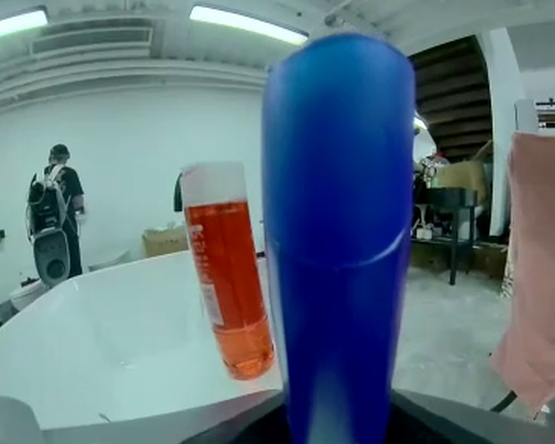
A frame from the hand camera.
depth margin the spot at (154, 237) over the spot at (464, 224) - 1.7 feet.
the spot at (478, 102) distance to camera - 8.1 feet.
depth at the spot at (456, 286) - 4.8 feet.
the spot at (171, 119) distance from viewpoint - 9.8 feet.
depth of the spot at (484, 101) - 7.8 feet.
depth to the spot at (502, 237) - 5.4 feet.
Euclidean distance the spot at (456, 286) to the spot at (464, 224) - 2.2 feet.
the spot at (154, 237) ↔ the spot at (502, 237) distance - 11.6 feet.
